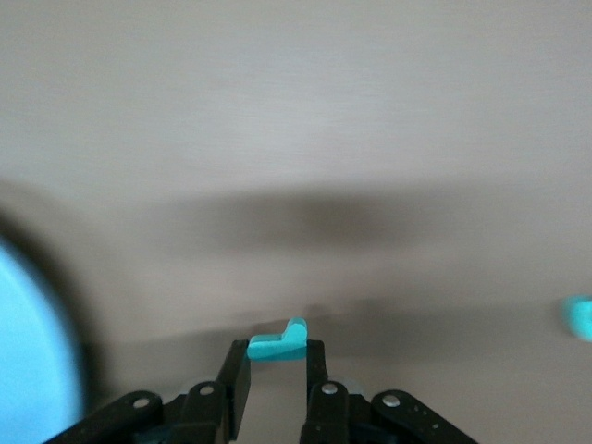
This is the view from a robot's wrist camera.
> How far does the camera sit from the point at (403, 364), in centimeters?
18.1 centimeters
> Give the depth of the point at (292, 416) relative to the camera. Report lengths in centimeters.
18.8 centimeters
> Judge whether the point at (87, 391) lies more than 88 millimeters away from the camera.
yes
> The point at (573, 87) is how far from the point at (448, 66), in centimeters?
5.6 centimeters
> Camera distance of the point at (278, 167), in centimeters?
16.8 centimeters
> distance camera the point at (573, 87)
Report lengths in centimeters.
15.7 centimeters
